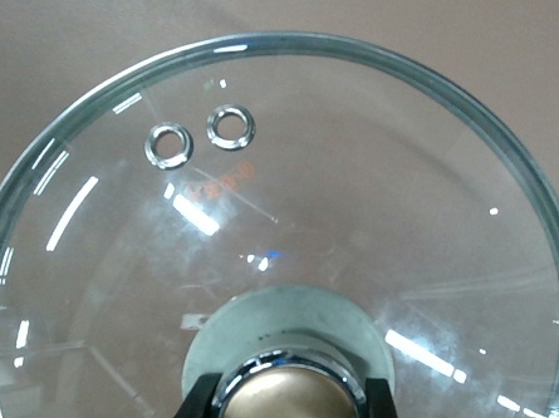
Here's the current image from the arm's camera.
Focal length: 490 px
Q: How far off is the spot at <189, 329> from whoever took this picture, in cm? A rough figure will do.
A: 26 centimeters
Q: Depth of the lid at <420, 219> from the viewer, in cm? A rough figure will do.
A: 29 centimeters
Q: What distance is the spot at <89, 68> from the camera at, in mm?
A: 324 millimeters
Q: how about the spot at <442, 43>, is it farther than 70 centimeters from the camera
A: no
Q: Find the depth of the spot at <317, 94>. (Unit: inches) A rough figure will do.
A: 10 inches
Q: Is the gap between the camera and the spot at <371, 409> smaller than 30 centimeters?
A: yes
